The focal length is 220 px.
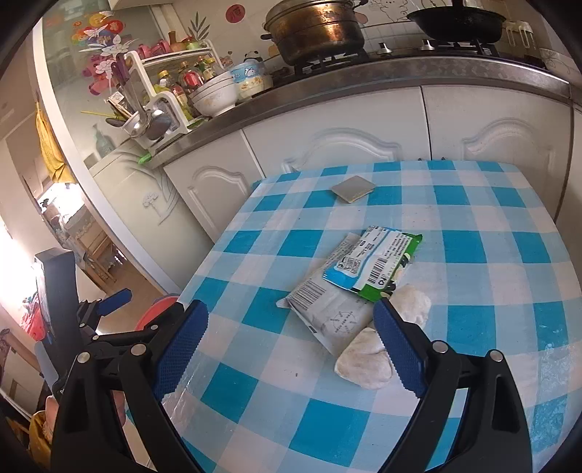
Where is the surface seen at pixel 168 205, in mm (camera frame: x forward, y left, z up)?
(803, 503, 146)

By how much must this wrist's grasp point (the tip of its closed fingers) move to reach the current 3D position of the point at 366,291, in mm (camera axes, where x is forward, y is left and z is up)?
(76, -70, -12)

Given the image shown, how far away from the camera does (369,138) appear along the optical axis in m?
0.401

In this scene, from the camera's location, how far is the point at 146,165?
68.5 centimetres

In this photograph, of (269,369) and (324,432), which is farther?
(269,369)

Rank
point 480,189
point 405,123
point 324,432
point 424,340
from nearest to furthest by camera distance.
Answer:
point 424,340 → point 324,432 → point 480,189 → point 405,123

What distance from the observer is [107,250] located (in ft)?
6.701

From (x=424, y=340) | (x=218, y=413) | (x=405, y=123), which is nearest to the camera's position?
(x=424, y=340)

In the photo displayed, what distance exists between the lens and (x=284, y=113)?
1.395 ft

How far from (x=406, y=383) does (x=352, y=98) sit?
0.440m

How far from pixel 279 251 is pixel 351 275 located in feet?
0.426

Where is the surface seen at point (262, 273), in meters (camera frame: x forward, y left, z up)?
(0.306, 0.042, -0.045)

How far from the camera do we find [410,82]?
0.283 meters

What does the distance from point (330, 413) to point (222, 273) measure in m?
0.255

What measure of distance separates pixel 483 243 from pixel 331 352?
224 mm

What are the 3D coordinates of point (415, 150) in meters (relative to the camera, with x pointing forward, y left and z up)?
(0.378, -0.248, 0.182)

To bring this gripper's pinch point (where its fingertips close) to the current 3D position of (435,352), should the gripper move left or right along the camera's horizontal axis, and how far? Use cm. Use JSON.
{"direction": "right", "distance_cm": 5.2}

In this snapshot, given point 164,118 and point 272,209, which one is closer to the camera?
point 272,209

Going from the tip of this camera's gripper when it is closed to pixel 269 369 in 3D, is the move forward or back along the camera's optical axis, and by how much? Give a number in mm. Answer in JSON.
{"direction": "forward", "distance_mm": 70}

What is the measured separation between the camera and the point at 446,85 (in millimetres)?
256

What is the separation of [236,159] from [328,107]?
0.936ft

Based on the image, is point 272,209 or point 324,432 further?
point 272,209

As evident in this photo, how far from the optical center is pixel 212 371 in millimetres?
213

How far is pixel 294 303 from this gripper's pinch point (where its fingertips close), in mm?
97

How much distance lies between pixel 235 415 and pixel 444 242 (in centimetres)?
30.4

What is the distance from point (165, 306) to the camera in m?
0.479

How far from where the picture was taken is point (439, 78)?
246mm
